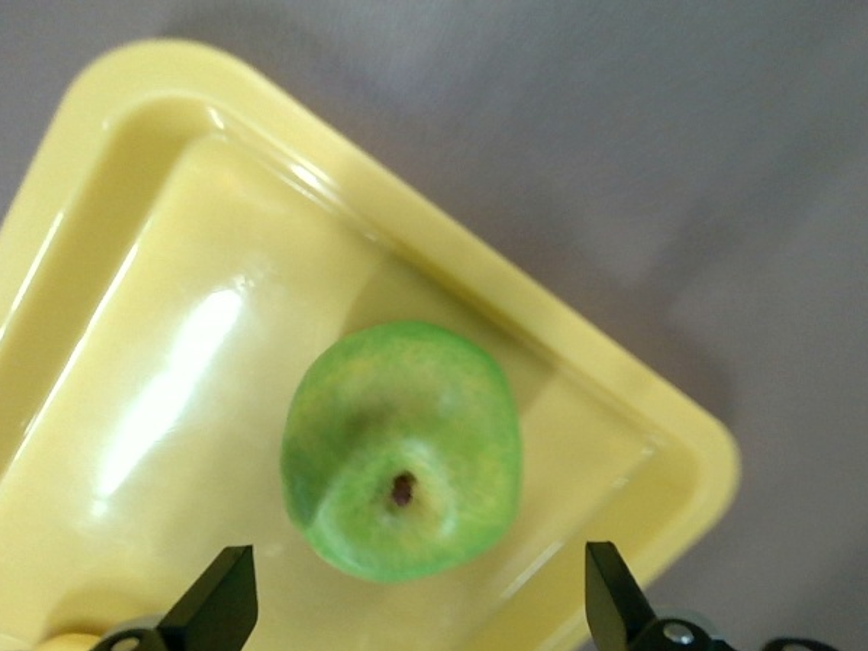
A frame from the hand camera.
> The tray @ [199, 235] — how far ahead of the fingertips along the approach axis (mm)? Roughly is fine.
Approx. 38 mm
> How far should the hand move laterally to line up with the tray @ [199, 235] (mm)? Roughly is fine.
77 mm to the left
> In which direction and by how much should the end effector translate sideways to align with the green fruit @ [402, 448] (mm)? Roughly is fine.
5 mm to the left
